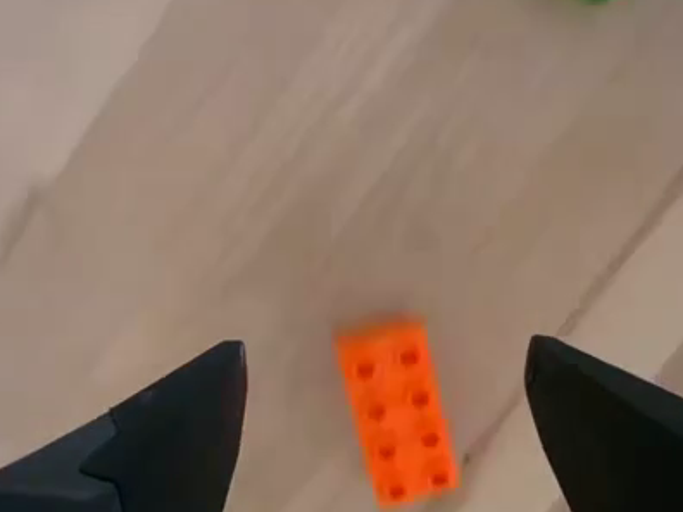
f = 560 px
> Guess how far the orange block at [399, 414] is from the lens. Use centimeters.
19.5 centimeters
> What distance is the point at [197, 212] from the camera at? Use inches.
7.8 inches
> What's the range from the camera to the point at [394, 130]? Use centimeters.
20.1 centimeters
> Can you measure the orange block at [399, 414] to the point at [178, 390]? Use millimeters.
131 millimeters
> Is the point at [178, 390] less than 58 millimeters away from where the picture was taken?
no
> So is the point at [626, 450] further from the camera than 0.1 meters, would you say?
no
